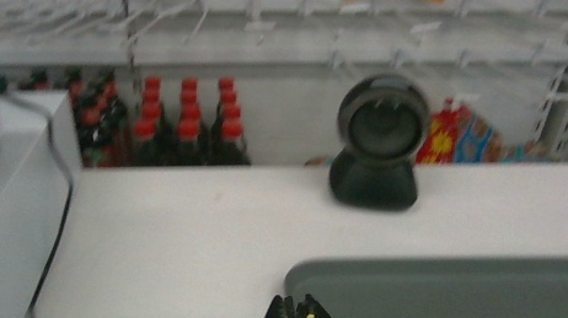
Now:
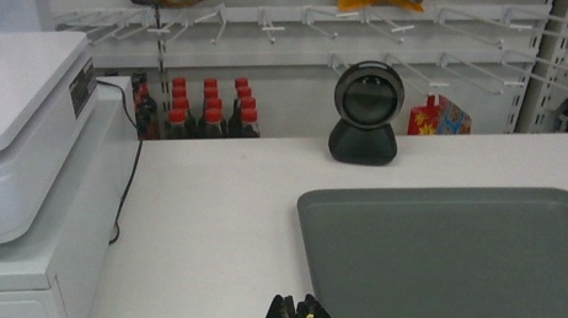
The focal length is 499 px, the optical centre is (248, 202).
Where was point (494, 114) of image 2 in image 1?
[519, 121]
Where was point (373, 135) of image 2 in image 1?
[387, 173]
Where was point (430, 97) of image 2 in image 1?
[447, 101]
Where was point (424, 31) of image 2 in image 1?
[442, 23]
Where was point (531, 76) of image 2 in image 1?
[563, 78]
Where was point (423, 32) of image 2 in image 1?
[441, 25]
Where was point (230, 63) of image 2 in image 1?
[213, 59]
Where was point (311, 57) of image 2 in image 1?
[309, 53]
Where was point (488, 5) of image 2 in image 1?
out of view
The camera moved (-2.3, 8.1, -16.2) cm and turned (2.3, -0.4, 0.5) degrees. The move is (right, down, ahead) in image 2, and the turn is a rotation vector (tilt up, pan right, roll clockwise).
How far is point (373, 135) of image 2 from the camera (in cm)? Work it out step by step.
In image 1: (387, 173)
Lens distortion: small
Without the rotation = (387, 173) rotated by (-2.3, 0.4, -0.5) degrees = (390, 192)
Parallax in y = 192 - 135 = 57 px
Pixels from centre = 192 - 202 = -10 px
Depth = (focal length × move down - pixels from centre × move ahead) / parallax = (499 × 8.1 - (-10) × (-16.2)) / 57 = (4041.9 - 162) / 57 = 3879.9 / 57 = 68.1 cm
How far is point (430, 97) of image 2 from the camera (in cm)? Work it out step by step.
In image 1: (447, 101)
Lens distortion: small
Without the rotation = (447, 101) rotated by (-2.3, 0.4, -0.5) degrees = (449, 120)
Parallax in y = 120 - 97 = 23 px
Pixels from centre = 120 - 202 = -82 px
Depth = (focal length × move down - pixels from centre × move ahead) / parallax = (499 × 8.1 - (-82) × (-16.2)) / 23 = (4041.9 - 1328.4) / 23 = 2713.5 / 23 = 118.0 cm
